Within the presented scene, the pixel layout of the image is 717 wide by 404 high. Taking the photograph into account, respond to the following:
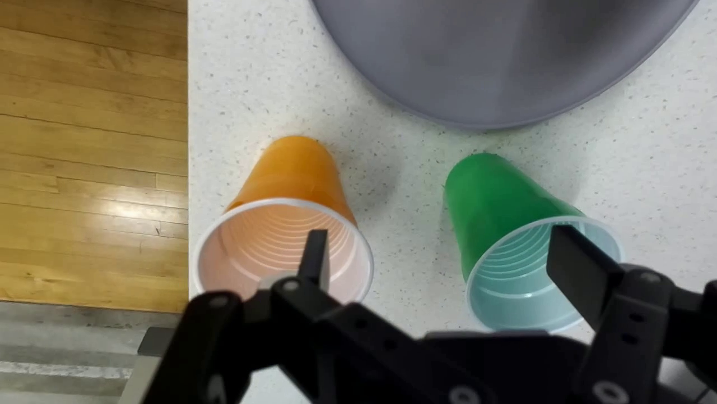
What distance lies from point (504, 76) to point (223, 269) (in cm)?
21.8

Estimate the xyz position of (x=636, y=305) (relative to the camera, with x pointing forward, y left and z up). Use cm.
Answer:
(9.8, -6.5, -2.5)

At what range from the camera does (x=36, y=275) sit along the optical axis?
4.527ft

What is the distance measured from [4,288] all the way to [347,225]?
1.723 metres

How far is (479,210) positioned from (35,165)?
137.9 cm

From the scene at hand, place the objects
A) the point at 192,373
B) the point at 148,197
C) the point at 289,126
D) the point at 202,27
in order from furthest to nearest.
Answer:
the point at 148,197 → the point at 289,126 → the point at 202,27 → the point at 192,373

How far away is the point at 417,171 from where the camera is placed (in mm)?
318

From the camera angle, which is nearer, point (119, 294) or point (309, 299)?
point (309, 299)

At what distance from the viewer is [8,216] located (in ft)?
4.134

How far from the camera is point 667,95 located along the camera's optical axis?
298 mm

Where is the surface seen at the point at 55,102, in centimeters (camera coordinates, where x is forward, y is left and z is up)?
(109.5, 81.4, 26.4)

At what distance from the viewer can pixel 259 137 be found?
29.5 cm

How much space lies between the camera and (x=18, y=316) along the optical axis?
1468 millimetres

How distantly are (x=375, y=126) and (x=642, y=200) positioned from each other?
0.771ft

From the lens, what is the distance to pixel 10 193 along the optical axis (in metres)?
1.221

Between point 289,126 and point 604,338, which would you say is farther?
point 289,126

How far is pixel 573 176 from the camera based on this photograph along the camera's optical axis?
32.6cm
